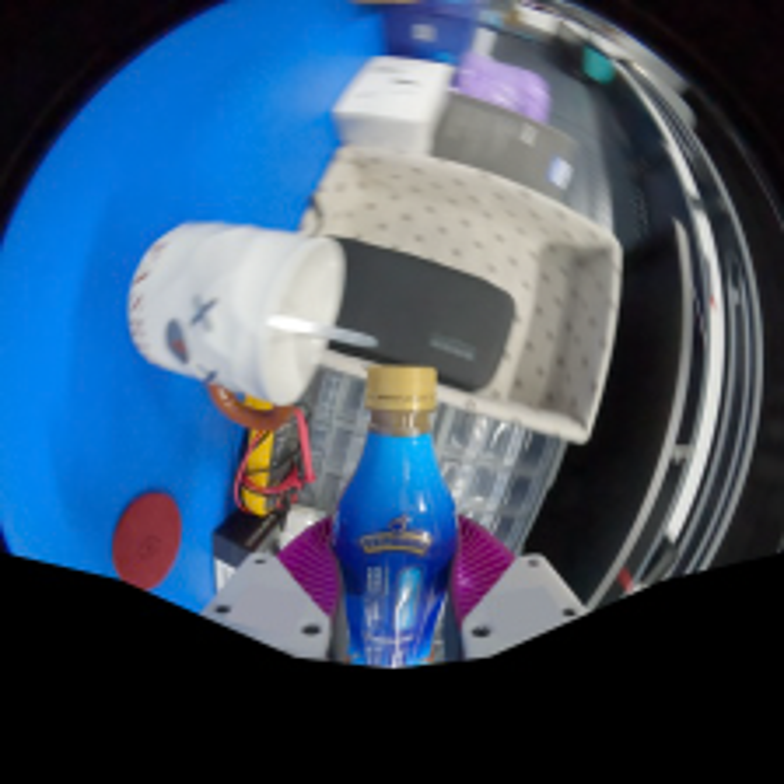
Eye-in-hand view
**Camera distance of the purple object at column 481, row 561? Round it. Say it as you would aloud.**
nine centimetres

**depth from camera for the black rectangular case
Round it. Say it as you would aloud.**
twenty-seven centimetres

